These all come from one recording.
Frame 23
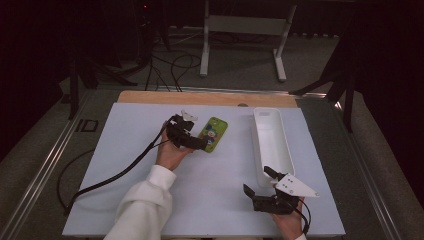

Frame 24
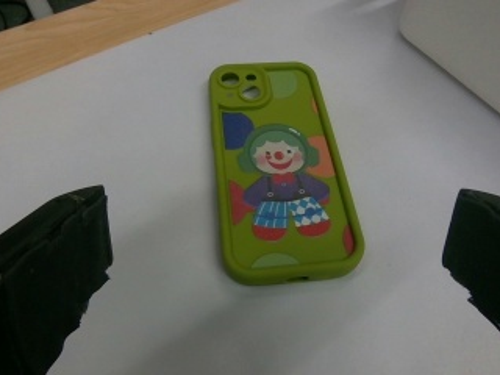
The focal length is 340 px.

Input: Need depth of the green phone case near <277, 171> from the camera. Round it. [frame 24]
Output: Approx. 20 centimeters
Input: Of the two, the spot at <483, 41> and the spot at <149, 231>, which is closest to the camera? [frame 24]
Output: The spot at <149, 231>
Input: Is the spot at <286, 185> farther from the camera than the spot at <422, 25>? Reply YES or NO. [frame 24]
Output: NO
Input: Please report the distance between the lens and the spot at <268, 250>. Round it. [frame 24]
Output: Approx. 18 centimeters
